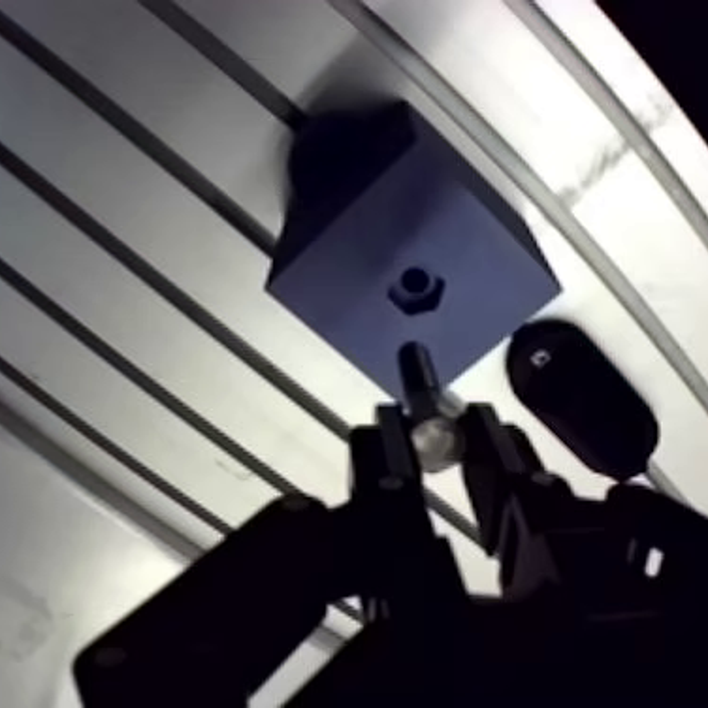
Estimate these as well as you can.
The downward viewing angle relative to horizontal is 61°.
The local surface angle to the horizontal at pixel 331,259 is 1°.
